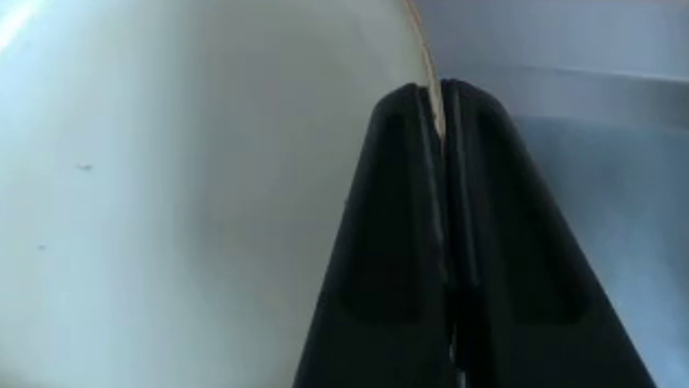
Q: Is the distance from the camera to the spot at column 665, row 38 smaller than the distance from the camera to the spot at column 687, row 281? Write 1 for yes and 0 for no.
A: 1
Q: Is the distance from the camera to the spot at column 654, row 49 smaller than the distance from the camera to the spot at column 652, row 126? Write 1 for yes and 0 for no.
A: 1
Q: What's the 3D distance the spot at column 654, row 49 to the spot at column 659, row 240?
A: 0.408 m
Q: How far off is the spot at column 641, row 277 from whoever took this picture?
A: 0.869 m
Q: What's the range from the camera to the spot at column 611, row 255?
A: 0.865 m
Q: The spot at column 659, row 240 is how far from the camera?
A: 0.855 m
